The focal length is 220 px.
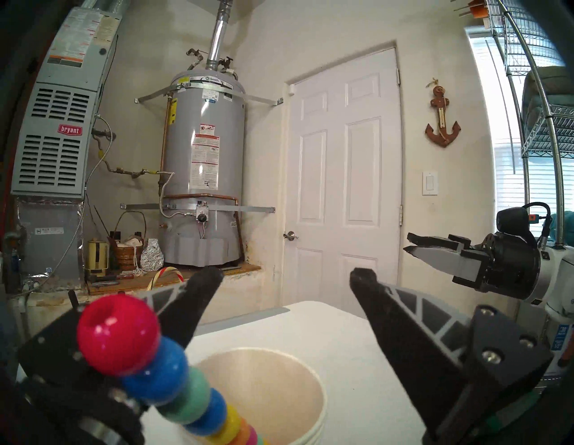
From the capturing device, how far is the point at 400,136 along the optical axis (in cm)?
110.9

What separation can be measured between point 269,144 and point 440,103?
3.856 feet

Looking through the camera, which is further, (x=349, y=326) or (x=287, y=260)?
(x=287, y=260)

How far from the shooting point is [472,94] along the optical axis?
84.2 centimetres

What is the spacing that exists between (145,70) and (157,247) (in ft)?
5.025

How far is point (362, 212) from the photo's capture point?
125.0 centimetres

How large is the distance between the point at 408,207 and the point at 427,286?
399mm

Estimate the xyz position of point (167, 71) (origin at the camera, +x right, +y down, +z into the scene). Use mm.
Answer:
(-1091, -1373, 1740)

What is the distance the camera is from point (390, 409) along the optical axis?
225mm

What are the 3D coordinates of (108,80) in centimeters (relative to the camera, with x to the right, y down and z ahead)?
(-141.2, -111.9, 137.6)

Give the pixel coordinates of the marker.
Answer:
(174, 378)

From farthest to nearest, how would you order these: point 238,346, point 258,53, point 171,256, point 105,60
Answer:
point 258,53
point 171,256
point 105,60
point 238,346

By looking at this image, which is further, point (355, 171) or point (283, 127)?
point (283, 127)

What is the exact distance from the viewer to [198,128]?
1.447m

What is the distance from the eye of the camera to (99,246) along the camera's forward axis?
1033mm

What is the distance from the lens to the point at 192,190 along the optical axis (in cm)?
143.8

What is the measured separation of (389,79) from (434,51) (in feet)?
0.960

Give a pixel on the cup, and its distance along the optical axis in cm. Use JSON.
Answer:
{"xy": [279, 388], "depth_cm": 14.0}

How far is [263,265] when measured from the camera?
5.644ft
